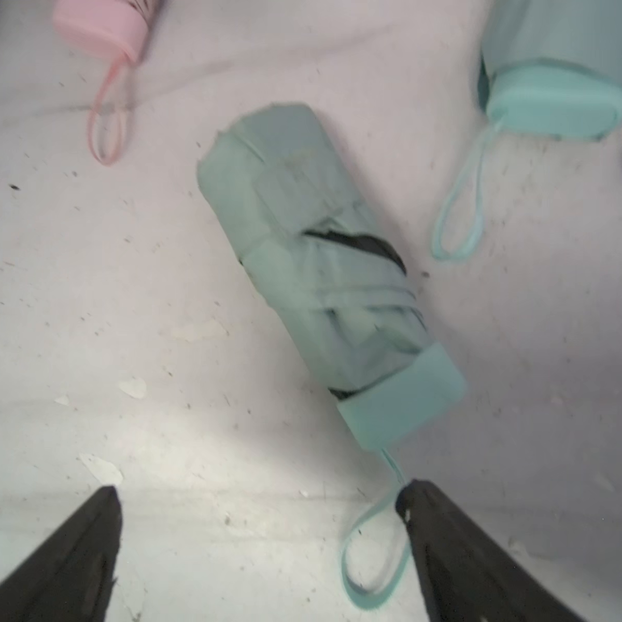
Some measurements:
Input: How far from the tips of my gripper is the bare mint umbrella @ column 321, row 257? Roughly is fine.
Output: 4 in
